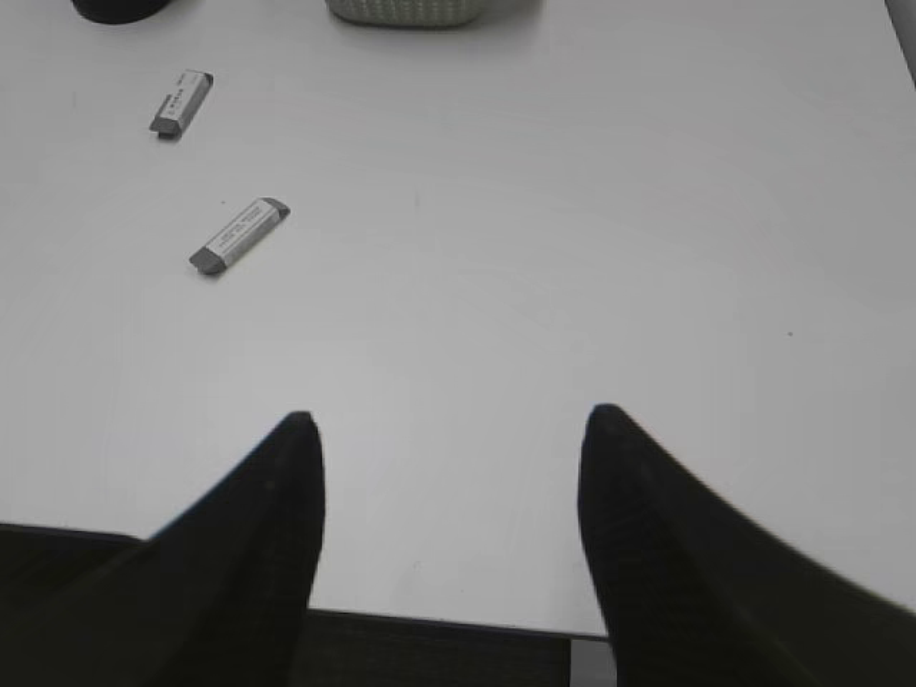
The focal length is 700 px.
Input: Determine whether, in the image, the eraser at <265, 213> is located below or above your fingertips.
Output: Above.
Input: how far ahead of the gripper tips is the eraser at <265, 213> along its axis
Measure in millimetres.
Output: 303 mm.
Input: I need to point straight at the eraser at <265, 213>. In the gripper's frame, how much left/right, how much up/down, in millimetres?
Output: 105 mm left, then 42 mm down.
